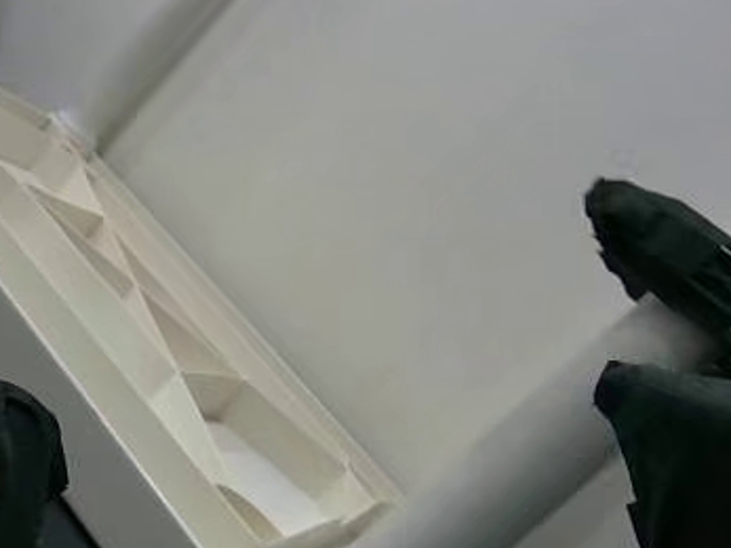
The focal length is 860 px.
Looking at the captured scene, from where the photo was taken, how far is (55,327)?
0.363m

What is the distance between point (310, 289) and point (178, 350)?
205 millimetres

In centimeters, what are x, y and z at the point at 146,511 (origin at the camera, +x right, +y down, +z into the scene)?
(-8.5, 9.2, 31.8)

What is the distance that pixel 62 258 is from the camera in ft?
1.533

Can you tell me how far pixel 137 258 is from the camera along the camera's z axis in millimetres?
584

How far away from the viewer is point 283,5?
2.450 ft

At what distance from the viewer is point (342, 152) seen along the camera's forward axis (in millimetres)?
719

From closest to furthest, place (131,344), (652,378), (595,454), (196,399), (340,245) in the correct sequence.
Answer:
(652,378), (595,454), (131,344), (196,399), (340,245)

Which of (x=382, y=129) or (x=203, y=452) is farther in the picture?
(x=382, y=129)

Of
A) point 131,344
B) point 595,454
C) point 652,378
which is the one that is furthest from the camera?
point 131,344

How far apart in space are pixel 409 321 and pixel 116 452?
38.4cm

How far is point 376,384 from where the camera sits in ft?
2.233

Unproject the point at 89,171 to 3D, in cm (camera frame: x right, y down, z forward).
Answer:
(-22.5, -8.3, 68.0)

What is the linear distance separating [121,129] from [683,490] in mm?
732

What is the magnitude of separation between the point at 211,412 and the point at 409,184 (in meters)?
0.269

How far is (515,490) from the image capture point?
284 mm

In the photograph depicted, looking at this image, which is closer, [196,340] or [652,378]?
[652,378]

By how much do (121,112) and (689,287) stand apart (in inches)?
23.30

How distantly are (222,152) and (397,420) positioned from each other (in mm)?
275

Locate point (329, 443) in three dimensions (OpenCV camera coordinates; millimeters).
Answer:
(-26, 123, 608)

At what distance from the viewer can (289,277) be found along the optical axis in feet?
2.331

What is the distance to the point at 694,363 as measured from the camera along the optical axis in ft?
0.930

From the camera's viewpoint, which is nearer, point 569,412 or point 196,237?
point 569,412
